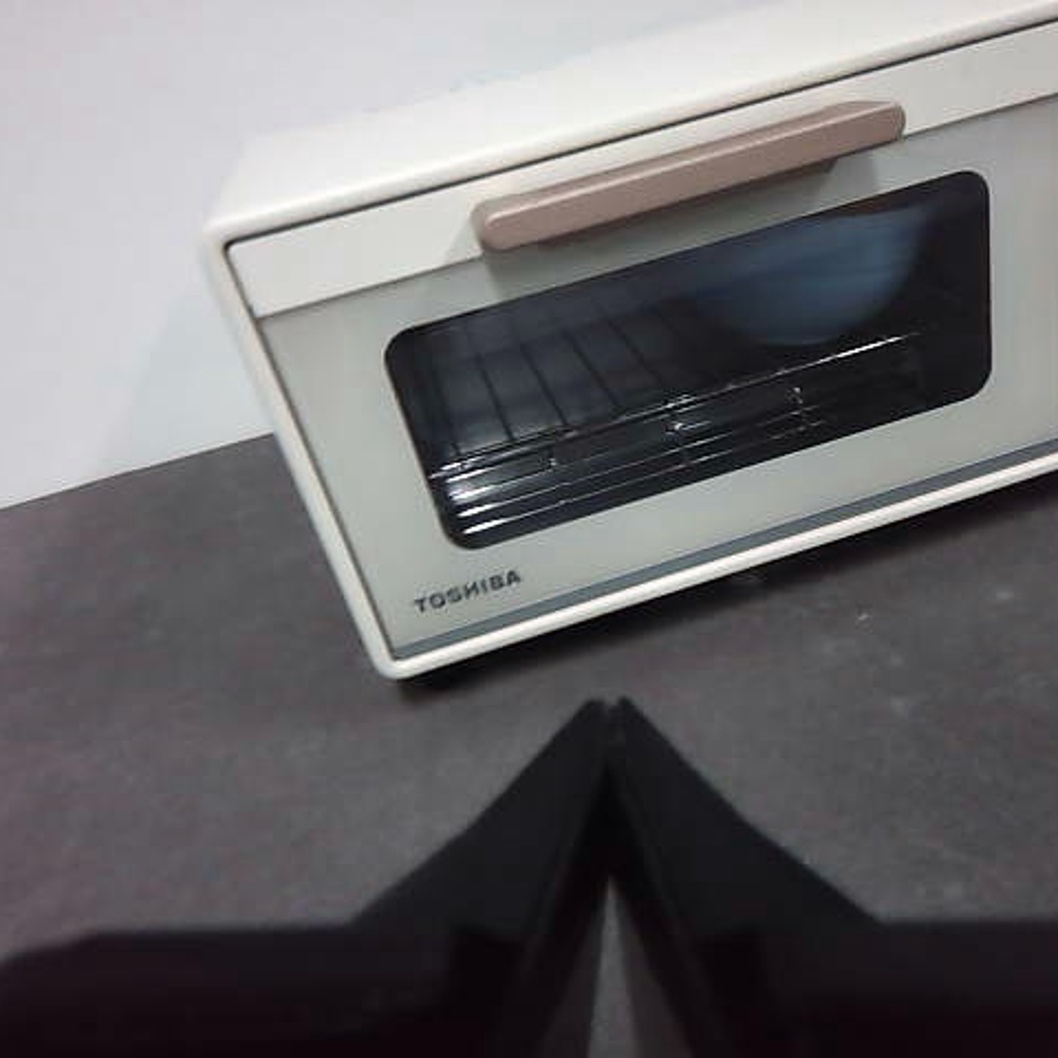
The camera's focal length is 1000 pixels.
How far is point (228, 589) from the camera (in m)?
0.552
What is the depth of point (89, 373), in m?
0.691
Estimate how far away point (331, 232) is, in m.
0.314
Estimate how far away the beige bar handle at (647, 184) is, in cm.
30.8
